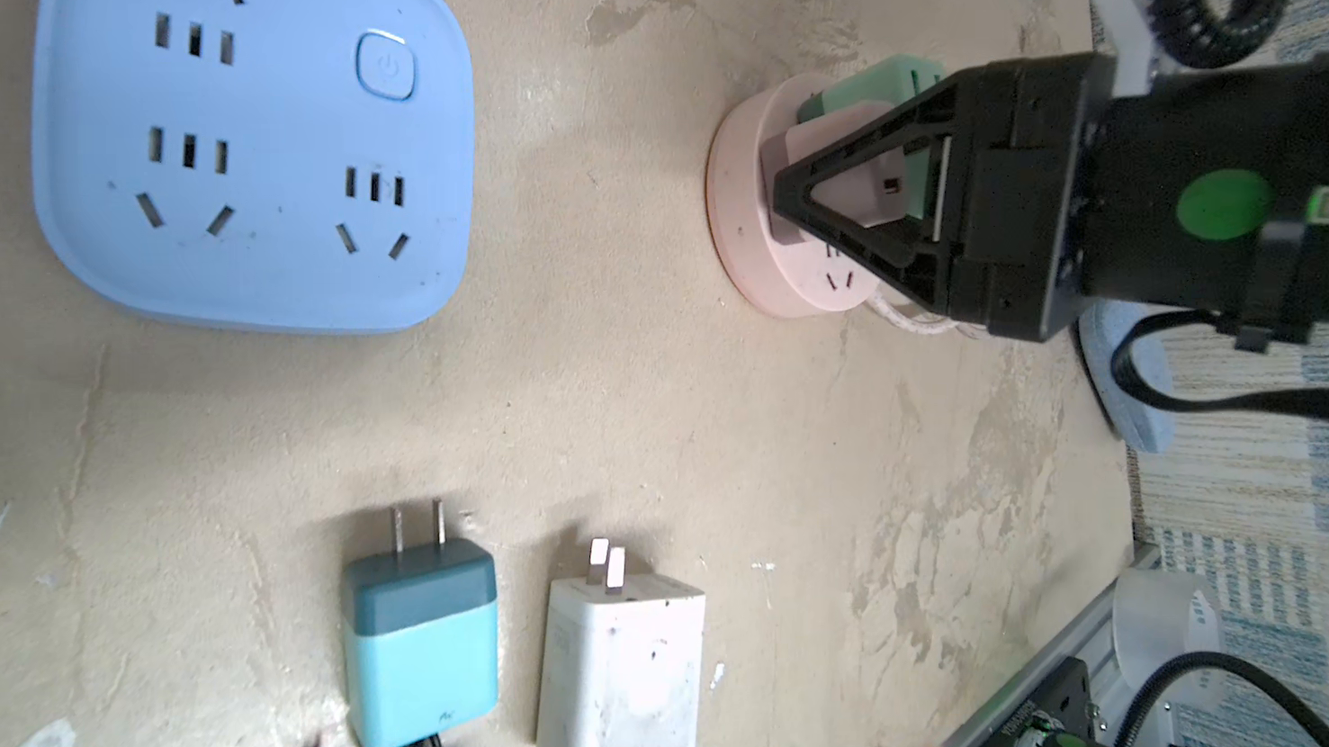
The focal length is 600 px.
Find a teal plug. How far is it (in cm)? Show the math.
Position in the image: (423, 596)
Opposite edges: (344, 630), (496, 625)
Size in pixels = √((496 - 344)² + (630 - 625)²) = 152 px
Physical size ≈ 4.1 cm
Distance = focal length × physical size / size in pixels = 600 × 4.1 / 152 = 16.2 cm
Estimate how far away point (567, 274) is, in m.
0.217
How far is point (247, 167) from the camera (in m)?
0.137
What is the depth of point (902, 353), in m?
0.336
